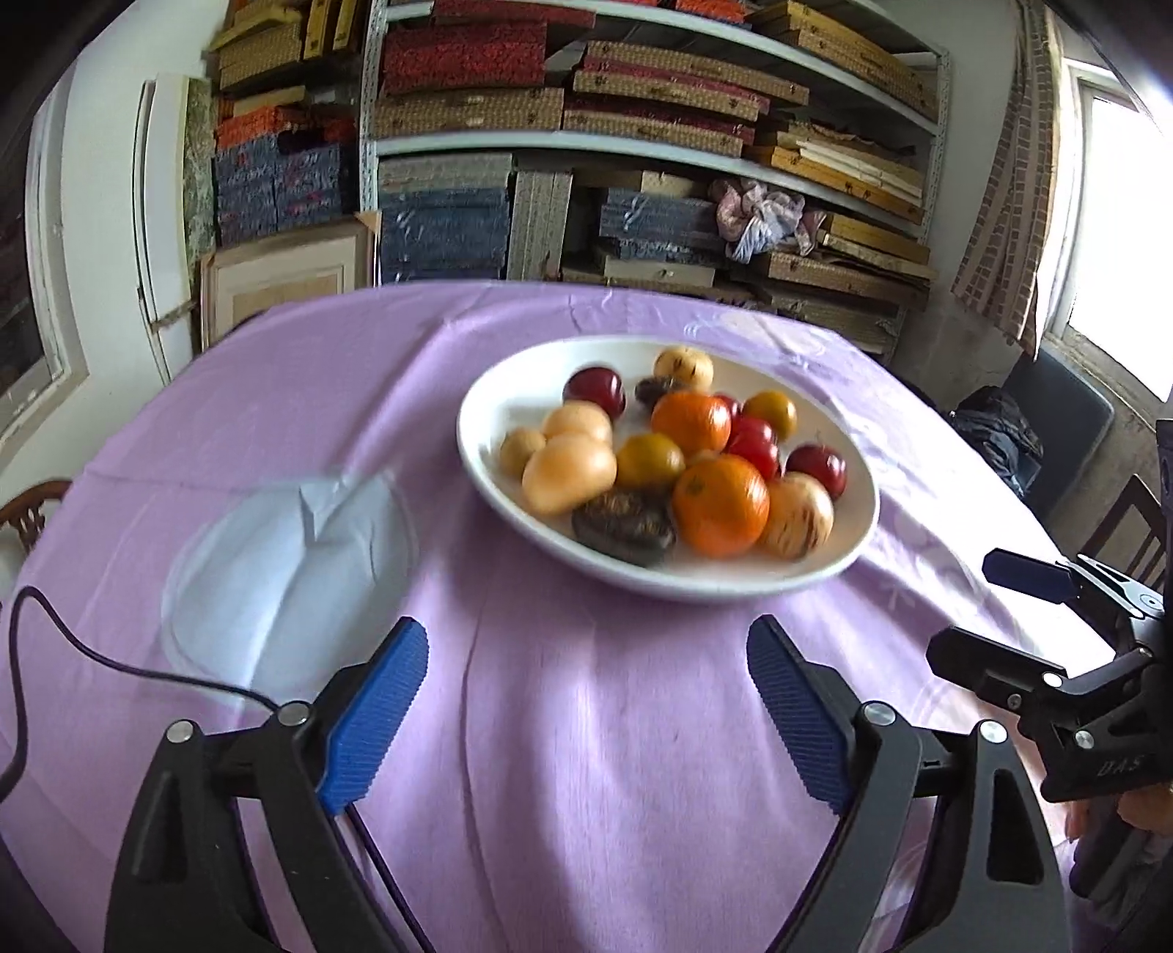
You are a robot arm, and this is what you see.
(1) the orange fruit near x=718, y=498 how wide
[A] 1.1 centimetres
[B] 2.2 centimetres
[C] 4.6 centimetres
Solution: C
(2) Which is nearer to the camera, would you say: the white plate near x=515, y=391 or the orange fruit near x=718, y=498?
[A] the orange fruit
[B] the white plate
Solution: A
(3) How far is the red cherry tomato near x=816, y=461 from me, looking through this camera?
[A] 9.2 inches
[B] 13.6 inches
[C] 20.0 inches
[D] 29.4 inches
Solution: A
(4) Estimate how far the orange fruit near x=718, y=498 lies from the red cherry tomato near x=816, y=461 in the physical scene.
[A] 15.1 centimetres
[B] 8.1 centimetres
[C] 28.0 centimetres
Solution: B
